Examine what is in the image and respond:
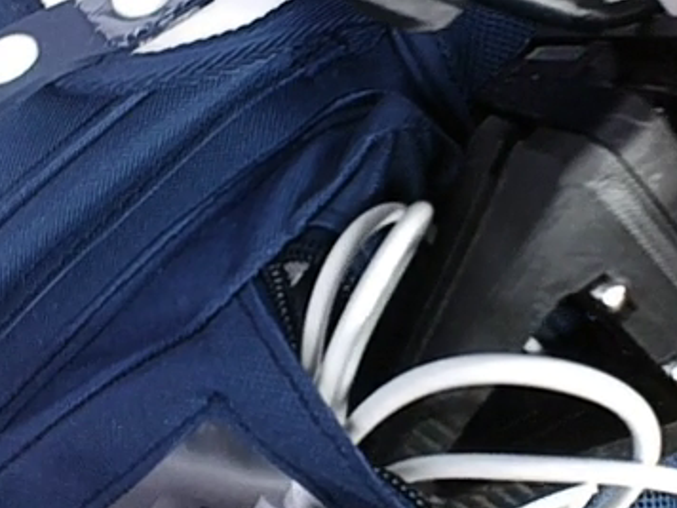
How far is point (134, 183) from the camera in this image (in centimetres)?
12.2

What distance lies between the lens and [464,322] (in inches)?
3.72

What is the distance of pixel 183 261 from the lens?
0.376ft

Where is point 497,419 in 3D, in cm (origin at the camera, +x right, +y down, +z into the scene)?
(3.0, 3.2, 11.9)

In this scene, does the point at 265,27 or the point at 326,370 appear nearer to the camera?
the point at 326,370

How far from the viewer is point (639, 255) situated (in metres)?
0.085

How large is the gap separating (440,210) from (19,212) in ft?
0.263

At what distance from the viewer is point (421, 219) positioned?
10.6cm

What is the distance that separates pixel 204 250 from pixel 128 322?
1.9cm

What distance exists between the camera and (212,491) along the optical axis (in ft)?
0.382

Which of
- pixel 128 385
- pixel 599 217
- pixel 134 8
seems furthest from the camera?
pixel 134 8

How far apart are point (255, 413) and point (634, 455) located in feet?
0.212

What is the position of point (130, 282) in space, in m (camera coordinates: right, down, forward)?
(-0.040, 0.006, 0.120)

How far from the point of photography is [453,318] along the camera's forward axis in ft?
0.319

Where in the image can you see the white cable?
(322, 309)

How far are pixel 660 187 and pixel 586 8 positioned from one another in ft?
0.111

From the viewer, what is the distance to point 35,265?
12.1cm

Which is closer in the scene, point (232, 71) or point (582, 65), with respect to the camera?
point (582, 65)
